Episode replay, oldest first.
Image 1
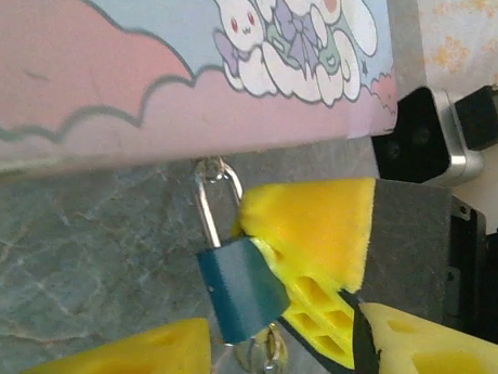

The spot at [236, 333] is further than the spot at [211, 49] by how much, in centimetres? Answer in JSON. {"value_cm": 3.8}
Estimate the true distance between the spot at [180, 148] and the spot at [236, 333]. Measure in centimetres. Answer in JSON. {"value_cm": 6.2}
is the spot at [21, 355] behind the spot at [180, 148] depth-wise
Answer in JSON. {"value": true}
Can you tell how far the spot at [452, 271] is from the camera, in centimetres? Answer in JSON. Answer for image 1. {"value_cm": 12.8}
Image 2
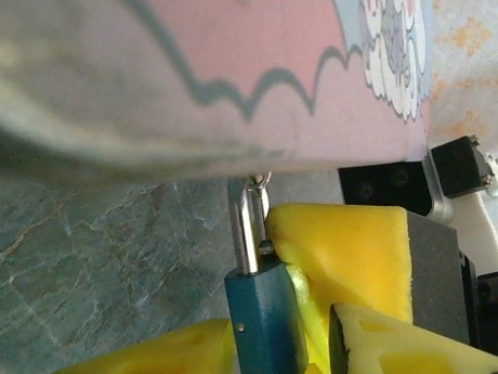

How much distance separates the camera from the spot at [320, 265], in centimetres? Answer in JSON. {"value_cm": 9.5}
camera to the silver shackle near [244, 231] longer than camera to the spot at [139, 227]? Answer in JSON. {"value": false}
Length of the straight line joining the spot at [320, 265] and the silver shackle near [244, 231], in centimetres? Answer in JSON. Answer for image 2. {"value_cm": 2.0}
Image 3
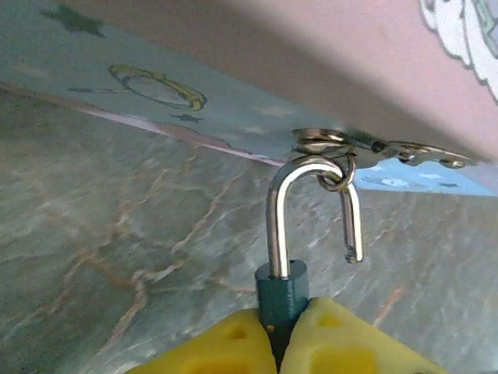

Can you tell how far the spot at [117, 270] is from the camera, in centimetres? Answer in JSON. {"value_cm": 10.5}
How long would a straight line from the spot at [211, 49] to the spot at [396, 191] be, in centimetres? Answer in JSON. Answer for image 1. {"value_cm": 7.7}
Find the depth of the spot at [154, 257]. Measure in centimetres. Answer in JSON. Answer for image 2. {"value_cm": 13.4}
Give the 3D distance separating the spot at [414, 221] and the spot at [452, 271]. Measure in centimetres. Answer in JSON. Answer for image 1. {"value_cm": 2.1}
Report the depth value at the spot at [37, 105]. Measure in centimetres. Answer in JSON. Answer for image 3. {"value_cm": 9.1}
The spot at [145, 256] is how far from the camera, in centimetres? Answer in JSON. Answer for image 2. {"value_cm": 13.0}
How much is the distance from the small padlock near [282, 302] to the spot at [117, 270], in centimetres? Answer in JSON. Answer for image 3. {"value_cm": 4.4}
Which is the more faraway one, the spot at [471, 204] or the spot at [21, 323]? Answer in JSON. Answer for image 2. {"value": "spot at [471, 204]"}
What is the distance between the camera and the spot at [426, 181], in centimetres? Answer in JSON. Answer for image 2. {"value_cm": 16.9}
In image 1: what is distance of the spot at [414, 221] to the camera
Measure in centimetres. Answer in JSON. {"value_cm": 12.4}
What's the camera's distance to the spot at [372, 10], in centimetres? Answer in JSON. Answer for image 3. {"value_cm": 4.7}
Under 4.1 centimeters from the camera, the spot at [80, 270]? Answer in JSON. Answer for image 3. {"value": false}
